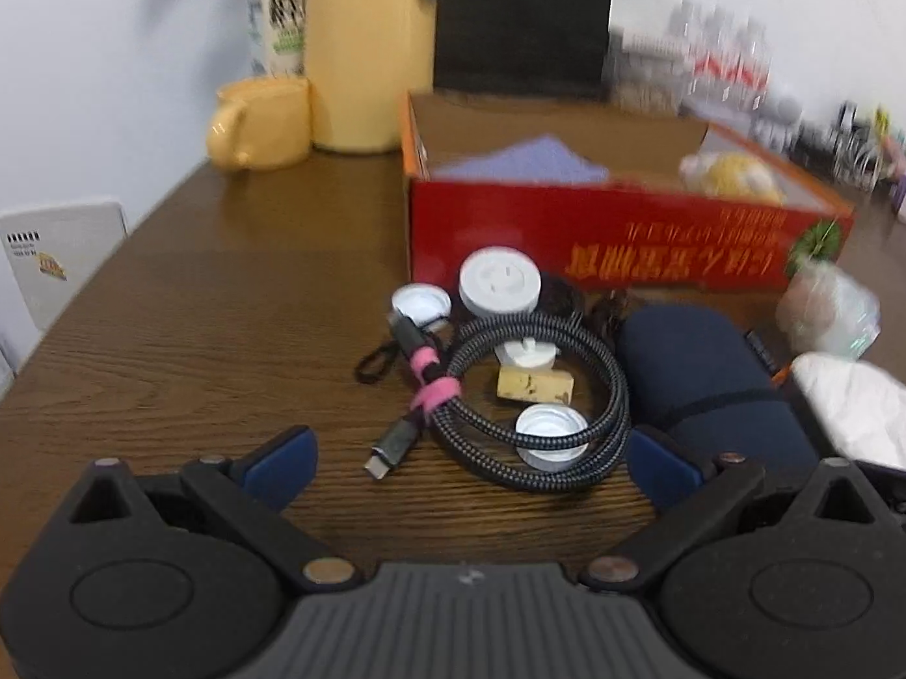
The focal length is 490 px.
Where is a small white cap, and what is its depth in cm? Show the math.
Position in the image: (499, 281)
Endpoints: (459, 282), (540, 282)
Span in the image = 540 − 459 = 81 px
True span ≈ 4.1 cm
Depth = focal length × true span / span in the image = 490 × 4.1 / 81 = 24.8 cm
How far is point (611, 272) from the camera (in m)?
0.278
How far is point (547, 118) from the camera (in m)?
0.439
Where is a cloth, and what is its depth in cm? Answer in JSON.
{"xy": [875, 419], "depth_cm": 16.9}
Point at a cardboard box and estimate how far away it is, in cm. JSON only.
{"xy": [629, 228], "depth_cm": 26.0}
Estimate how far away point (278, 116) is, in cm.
41.0
